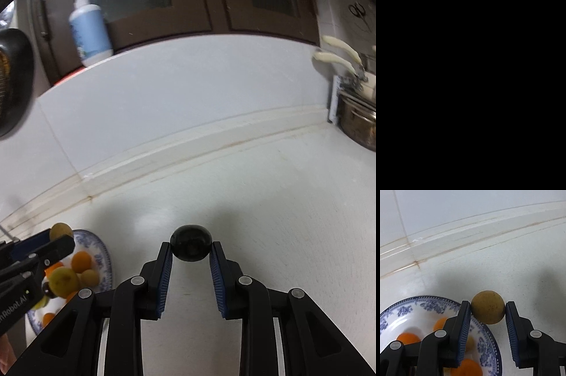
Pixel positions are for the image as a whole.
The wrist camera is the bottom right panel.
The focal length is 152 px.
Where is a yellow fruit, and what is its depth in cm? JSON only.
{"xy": [488, 307], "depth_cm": 11.5}
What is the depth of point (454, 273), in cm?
29.2
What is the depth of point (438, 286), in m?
0.269
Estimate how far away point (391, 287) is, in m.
0.257
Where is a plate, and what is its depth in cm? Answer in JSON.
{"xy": [489, 346], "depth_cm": 19.0}
